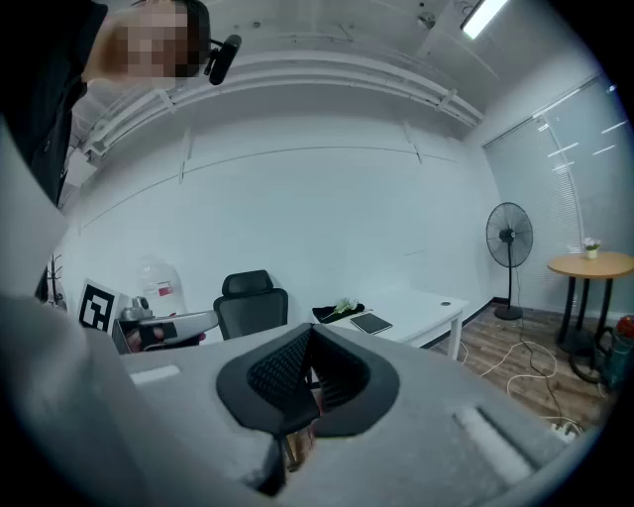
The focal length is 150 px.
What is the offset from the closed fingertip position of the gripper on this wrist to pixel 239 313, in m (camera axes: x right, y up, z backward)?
(-0.502, -0.377, -0.806)

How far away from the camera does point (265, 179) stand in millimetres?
1131

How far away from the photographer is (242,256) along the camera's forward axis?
1.07 metres

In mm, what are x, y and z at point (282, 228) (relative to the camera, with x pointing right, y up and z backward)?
(-240, 168, -1125)

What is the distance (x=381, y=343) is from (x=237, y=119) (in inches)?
75.92

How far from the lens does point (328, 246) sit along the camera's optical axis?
45.74 inches

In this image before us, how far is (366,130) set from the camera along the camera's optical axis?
1.30 metres

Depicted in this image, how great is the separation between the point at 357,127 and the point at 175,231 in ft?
6.60

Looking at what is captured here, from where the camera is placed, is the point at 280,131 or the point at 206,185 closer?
the point at 206,185

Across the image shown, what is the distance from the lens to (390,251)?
1.23 meters

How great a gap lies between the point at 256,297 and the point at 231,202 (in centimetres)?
76.6

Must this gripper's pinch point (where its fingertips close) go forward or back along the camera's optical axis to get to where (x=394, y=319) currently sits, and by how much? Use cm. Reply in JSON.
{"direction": "forward", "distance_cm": 64.8}

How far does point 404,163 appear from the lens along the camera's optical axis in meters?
1.32

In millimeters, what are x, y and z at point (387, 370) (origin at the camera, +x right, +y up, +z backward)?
(30, -50, -48)

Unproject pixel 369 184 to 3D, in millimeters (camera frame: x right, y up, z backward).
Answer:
(494, 592, -1245)

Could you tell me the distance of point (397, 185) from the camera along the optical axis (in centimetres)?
128.6

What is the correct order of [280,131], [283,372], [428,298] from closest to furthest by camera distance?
[283,372], [428,298], [280,131]

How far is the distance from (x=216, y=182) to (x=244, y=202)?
0.33m

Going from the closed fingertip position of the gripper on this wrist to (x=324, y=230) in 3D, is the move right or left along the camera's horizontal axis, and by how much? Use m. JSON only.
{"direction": "right", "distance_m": 0.087}

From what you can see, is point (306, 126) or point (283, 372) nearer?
point (283, 372)

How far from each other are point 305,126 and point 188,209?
132.0cm

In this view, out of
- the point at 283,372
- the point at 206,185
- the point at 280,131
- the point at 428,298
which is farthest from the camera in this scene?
the point at 280,131

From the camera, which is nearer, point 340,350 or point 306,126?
point 340,350

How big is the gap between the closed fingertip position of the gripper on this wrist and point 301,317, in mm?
1100

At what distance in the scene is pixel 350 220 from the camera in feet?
3.93

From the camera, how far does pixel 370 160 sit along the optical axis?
126.8 cm

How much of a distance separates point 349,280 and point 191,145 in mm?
1986
